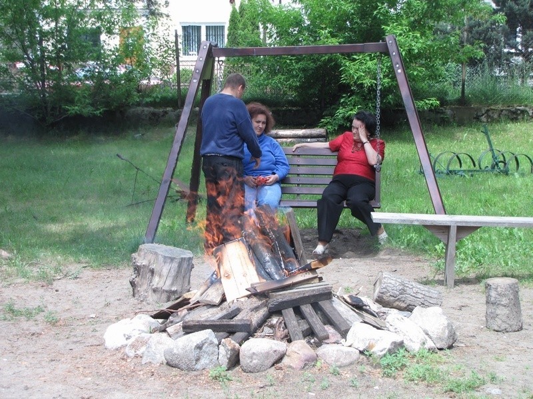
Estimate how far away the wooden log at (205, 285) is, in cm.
481.2
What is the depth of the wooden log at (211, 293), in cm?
459.0
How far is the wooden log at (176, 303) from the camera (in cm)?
465.6
